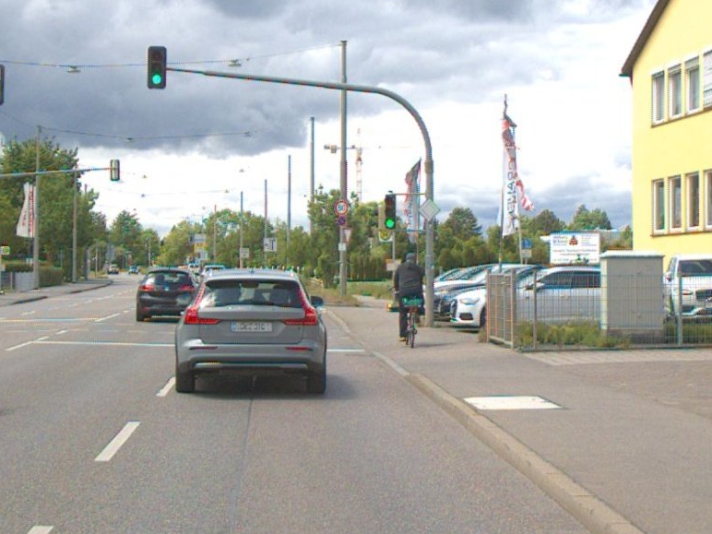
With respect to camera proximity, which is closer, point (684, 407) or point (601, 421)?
point (601, 421)

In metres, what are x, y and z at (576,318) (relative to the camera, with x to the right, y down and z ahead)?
(4.97, 1.10, 33.73)

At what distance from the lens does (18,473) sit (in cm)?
1142

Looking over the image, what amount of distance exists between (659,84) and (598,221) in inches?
321

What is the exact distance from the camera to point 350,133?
63.3 meters

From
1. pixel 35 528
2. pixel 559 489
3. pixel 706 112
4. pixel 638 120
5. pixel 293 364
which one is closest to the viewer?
pixel 35 528

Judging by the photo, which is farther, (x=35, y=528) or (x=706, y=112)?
(x=706, y=112)

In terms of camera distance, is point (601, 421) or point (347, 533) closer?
point (347, 533)

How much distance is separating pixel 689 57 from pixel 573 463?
35.6 m

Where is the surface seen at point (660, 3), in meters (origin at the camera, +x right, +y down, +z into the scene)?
(9.52, -7.87, 46.99)

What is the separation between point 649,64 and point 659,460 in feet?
128

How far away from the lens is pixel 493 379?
20.0 meters

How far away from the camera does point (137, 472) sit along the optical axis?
11537 mm

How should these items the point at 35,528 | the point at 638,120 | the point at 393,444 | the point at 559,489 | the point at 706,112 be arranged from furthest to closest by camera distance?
the point at 638,120 → the point at 706,112 → the point at 393,444 → the point at 559,489 → the point at 35,528

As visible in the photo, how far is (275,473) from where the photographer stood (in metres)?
11.5

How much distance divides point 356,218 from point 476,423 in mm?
59000

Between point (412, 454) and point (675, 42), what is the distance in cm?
3593

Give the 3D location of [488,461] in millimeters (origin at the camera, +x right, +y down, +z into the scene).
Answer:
(1096, 1536, 12391)

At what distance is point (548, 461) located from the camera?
11515 mm

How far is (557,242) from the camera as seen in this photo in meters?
67.0

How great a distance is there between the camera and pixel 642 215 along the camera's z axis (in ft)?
164

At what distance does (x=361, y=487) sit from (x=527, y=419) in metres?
3.96

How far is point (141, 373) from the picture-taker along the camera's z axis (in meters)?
22.3
